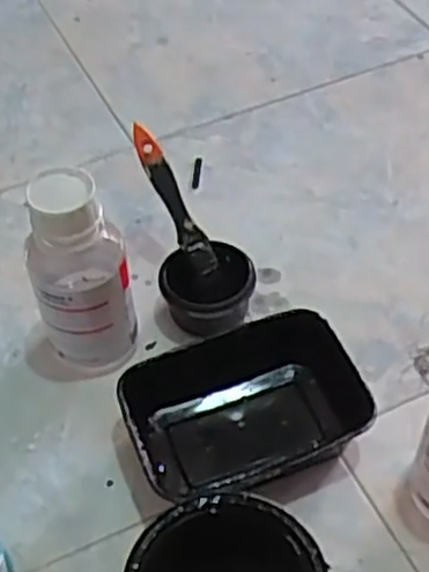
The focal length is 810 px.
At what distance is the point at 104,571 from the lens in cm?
55.2

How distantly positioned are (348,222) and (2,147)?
0.365m

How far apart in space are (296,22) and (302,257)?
37.3 cm

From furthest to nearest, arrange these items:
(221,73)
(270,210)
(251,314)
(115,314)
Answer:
(221,73) → (270,210) → (251,314) → (115,314)

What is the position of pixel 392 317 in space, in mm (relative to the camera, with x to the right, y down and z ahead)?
(151, 27, 688)

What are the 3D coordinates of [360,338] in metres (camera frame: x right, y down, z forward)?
(0.122, 0.044, 0.675)

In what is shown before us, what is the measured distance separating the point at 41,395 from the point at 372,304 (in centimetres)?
29.2

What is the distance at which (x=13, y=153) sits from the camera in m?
0.843

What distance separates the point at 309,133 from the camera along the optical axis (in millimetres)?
858

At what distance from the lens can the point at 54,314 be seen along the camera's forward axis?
23.70 inches

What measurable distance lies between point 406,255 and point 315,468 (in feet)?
0.766

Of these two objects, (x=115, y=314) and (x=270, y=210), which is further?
(x=270, y=210)

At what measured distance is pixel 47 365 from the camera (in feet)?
2.164

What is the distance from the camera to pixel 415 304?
70.0 centimetres

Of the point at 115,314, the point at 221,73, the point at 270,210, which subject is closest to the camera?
the point at 115,314

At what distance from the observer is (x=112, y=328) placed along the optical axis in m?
0.618

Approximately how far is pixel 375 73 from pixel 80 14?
36.6 centimetres

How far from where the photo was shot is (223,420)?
62.3 cm

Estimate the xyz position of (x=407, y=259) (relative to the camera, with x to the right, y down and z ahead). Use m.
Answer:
(0.174, -0.023, 0.734)

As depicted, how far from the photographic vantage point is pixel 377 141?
0.837 meters

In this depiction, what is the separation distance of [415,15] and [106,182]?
45.1 centimetres

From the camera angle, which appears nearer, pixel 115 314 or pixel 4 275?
pixel 115 314

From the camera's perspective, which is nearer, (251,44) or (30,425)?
(30,425)
